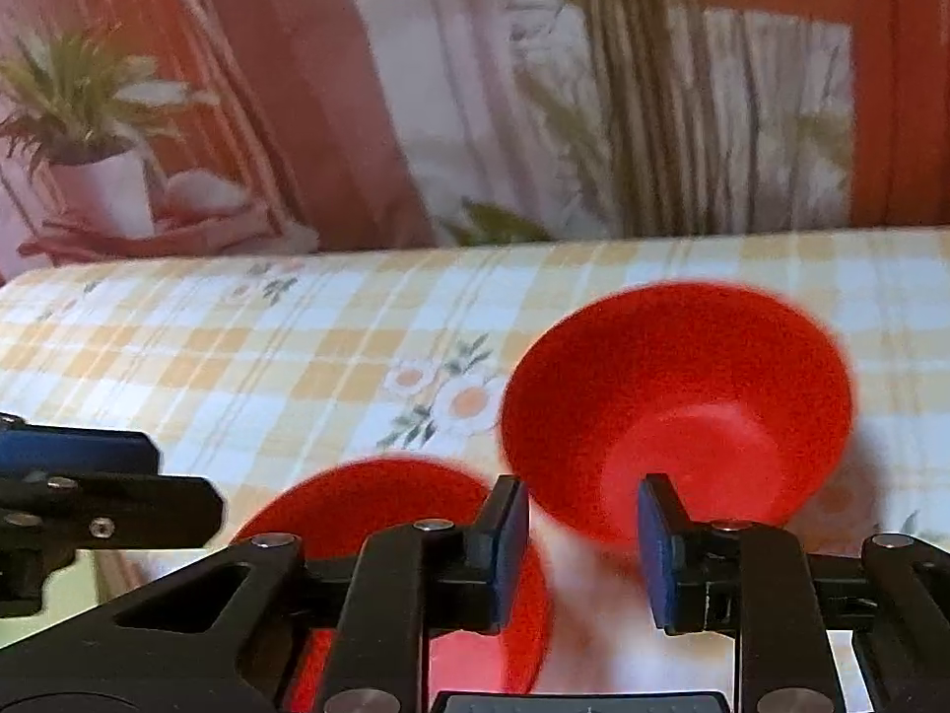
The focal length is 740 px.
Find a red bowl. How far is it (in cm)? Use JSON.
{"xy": [721, 388], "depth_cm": 28.8}
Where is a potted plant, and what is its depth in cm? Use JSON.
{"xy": [92, 103], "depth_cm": 50.9}
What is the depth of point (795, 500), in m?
0.213
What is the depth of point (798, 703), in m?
0.056
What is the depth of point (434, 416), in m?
0.331
